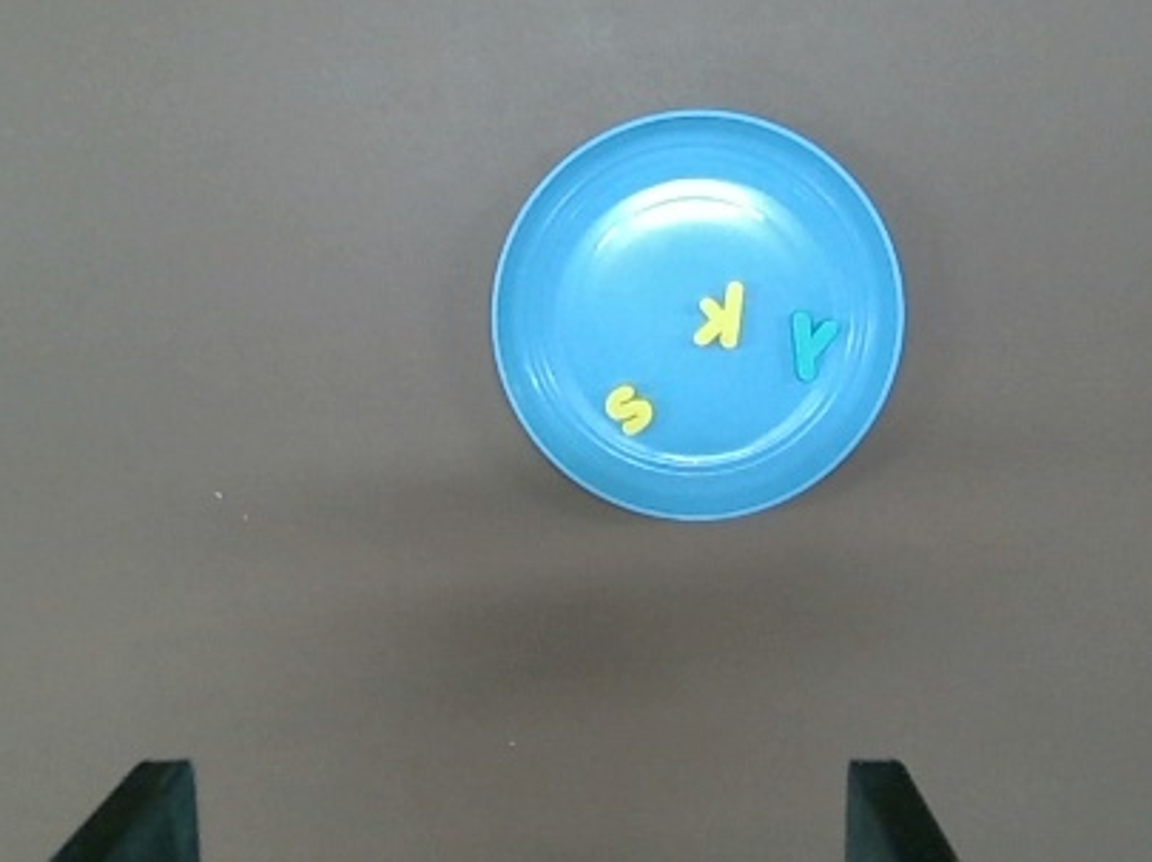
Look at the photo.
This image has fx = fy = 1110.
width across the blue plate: 201 millimetres
